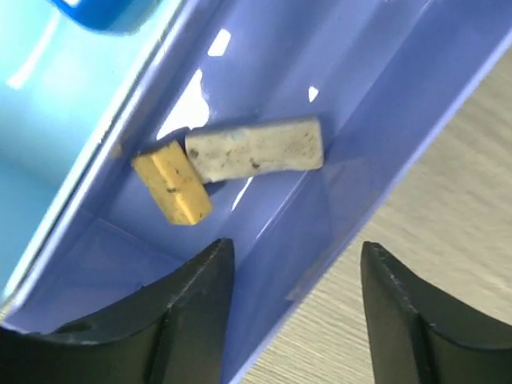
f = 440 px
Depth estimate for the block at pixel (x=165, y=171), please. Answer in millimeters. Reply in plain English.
The camera is separated from the block at pixel (x=165, y=171) by 164 millimeters.

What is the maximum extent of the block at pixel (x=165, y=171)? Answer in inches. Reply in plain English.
Tip to tip, the block at pixel (x=165, y=171) measures about 1.3 inches.

